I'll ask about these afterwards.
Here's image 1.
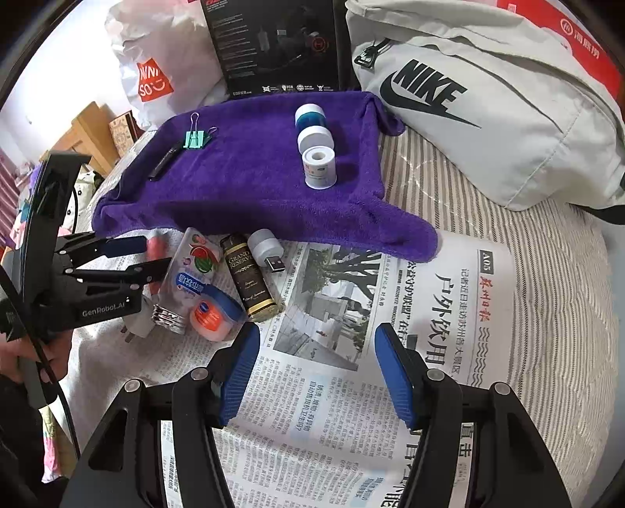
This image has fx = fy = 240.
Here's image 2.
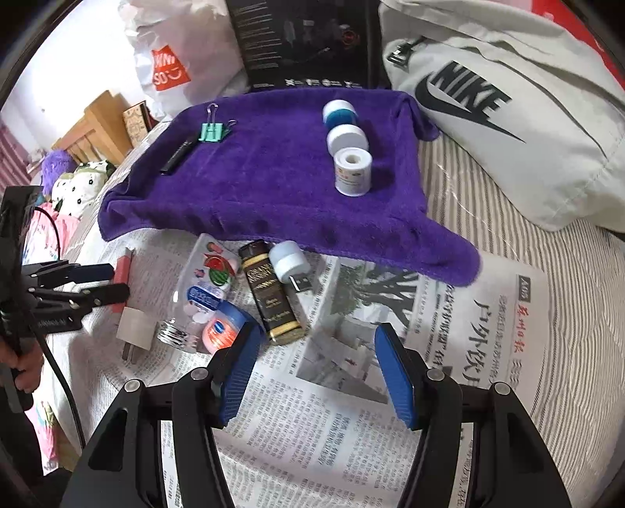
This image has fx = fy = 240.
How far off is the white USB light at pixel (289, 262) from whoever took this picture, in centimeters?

16.0 centimeters

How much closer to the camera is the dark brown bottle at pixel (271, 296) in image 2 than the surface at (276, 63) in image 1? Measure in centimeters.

12.1 centimeters

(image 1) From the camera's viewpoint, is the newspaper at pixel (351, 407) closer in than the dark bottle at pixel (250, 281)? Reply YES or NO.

YES

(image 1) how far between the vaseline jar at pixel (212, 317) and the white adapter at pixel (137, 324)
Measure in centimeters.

7.6 centimeters

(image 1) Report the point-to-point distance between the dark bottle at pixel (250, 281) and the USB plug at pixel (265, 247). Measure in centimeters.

2.8 centimeters

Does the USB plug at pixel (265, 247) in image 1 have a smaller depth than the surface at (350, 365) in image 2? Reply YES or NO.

NO

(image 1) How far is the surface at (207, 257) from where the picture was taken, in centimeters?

17.7 centimeters

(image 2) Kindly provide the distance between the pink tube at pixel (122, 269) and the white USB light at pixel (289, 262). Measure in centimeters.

18.4 centimeters

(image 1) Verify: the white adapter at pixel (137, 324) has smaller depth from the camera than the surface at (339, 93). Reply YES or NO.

YES

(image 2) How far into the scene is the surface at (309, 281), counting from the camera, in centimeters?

16.7 centimeters

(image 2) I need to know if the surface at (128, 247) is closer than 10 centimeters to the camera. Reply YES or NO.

NO

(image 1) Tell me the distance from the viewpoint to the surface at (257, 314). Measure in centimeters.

16.4 centimeters

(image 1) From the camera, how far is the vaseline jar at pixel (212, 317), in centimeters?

15.4 centimeters

